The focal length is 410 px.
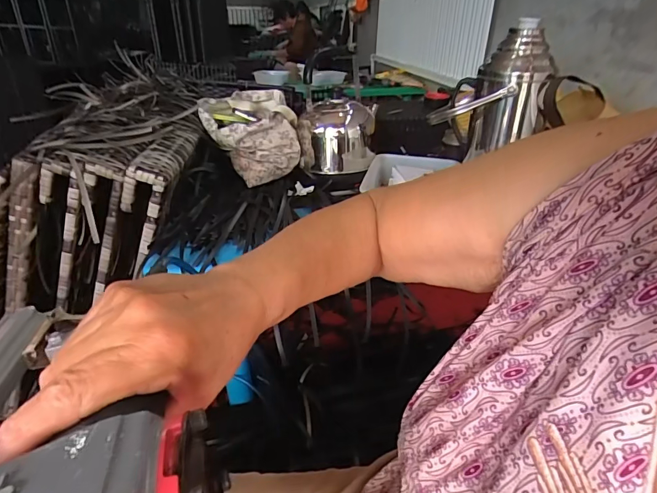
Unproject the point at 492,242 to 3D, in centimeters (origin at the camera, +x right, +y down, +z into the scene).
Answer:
(11.6, -0.3, 28.7)

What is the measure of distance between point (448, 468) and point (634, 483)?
107mm

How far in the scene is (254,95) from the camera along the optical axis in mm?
1094

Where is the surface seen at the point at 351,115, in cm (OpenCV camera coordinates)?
(5.5, -31.7, 98.3)

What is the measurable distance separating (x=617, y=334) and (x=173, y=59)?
279.6 centimetres

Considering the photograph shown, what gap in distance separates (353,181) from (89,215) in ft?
1.867

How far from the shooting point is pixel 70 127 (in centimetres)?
78.9

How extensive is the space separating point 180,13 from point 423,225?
96.32 inches

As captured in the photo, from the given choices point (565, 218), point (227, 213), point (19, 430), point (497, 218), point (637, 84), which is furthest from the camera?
point (637, 84)

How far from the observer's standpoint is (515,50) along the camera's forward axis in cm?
78.8

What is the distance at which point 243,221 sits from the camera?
0.842m

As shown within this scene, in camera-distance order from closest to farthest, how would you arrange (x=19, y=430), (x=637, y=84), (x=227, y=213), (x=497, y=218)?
(x=19, y=430), (x=497, y=218), (x=227, y=213), (x=637, y=84)

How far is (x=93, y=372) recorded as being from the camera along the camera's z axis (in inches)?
7.18

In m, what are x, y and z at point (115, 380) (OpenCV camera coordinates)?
(-0.096, 0.060, 0.184)

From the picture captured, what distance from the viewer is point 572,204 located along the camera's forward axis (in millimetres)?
218

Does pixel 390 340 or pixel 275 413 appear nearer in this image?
pixel 275 413

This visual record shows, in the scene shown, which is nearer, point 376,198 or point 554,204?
point 554,204

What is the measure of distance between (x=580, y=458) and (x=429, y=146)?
47.19 inches

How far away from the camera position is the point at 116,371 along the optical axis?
0.185m

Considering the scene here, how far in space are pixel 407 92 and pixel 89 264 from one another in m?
2.370

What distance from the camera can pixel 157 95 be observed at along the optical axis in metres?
0.978

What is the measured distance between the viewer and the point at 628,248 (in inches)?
7.67
